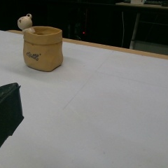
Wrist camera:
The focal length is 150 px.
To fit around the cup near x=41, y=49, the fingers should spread 8 cm.
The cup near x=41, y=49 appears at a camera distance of 29 cm.
